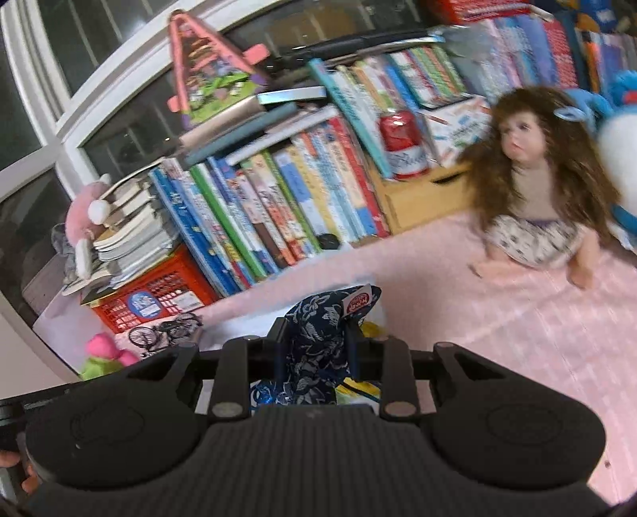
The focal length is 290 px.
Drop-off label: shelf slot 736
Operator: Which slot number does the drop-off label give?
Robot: Slot 736
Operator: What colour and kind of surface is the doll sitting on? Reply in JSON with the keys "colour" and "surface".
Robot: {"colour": "pink", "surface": "cloth"}
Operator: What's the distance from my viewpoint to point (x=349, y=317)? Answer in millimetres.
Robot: 136
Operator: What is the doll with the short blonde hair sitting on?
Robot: The doll's hair is long and brown; it sits on a pink cloth.
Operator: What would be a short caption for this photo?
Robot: Doll beside rows of children's books
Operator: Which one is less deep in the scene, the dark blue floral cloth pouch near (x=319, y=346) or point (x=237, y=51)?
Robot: dark blue floral cloth pouch near (x=319, y=346)
